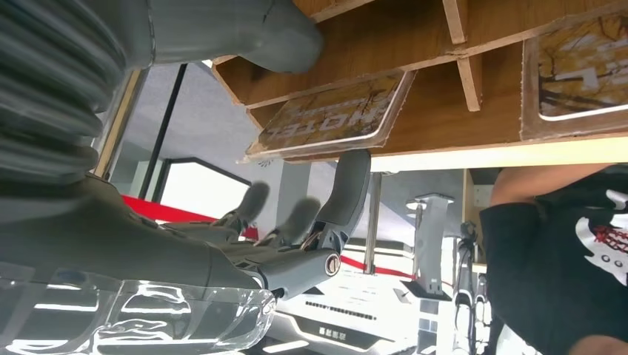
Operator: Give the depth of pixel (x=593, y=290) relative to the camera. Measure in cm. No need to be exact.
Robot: 62 cm
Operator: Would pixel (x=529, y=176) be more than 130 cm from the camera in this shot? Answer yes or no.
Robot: No
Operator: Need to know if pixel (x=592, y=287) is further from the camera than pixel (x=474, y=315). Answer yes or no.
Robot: No
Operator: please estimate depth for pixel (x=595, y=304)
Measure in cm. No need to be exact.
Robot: 61 cm
